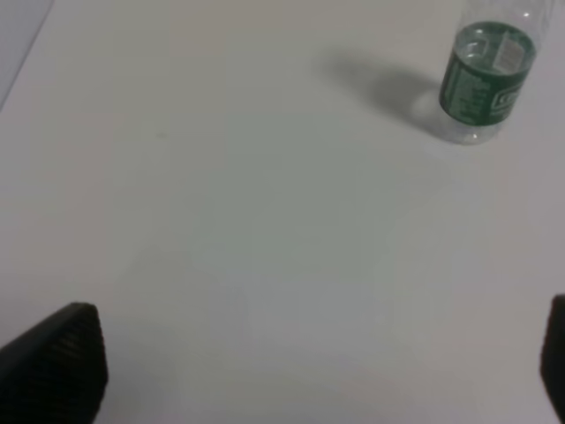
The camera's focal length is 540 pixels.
Operator: What would the coordinates of the bottle be in the camera's reference frame (x right, y down, z forward), in mm?
Robot: (152, -121, 375)
Operator: I need the 3D location of the green label in the camera's coordinate frame (x right, y down, z forward). What is it in mm?
Robot: (149, -108, 381)
